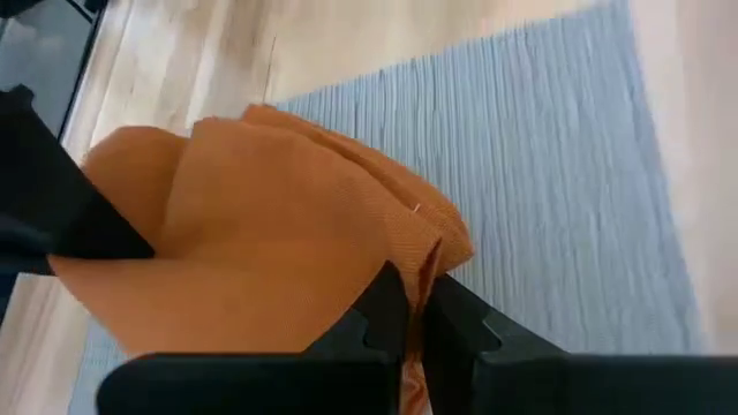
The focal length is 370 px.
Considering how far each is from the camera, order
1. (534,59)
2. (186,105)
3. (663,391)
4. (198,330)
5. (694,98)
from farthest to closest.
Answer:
(186,105) → (534,59) → (694,98) → (198,330) → (663,391)

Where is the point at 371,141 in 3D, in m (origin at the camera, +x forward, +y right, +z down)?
(0.215, 0.001, -0.039)

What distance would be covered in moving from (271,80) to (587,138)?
8.06 inches

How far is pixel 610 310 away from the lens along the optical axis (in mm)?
144

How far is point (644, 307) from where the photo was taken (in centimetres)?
14.0

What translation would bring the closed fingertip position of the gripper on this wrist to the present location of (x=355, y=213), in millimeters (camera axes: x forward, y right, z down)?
(19, -16, -17)

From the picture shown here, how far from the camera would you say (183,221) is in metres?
0.17

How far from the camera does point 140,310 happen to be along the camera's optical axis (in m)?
0.14

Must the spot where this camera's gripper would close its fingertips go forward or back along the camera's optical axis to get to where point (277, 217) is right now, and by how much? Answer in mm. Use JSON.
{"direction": "forward", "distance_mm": 39}

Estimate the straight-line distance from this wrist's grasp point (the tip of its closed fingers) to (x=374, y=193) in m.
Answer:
0.03

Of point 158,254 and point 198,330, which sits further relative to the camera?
point 158,254

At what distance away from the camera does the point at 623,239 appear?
0.15 metres

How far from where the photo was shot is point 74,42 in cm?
42.4

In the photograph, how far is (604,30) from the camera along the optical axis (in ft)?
0.58

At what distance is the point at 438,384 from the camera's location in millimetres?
77

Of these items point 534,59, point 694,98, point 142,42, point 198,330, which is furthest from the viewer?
point 142,42

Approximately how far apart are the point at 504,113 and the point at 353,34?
119 millimetres

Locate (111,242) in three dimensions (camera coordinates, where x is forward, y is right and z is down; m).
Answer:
(0.151, -0.106, 0.014)

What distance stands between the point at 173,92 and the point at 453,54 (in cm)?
24.0

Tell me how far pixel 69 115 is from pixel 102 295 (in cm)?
35.1

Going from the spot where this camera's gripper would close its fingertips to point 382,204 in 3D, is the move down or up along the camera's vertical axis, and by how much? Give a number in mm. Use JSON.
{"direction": "up", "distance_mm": 20}

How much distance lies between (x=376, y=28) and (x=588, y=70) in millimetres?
128

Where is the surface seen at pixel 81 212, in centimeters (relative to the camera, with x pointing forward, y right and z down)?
(14.6, -11.4, 0.1)

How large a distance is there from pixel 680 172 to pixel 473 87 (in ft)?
0.32

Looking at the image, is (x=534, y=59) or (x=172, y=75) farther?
(x=172, y=75)

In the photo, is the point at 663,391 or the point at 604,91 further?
the point at 604,91

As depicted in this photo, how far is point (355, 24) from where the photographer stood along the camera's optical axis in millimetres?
246
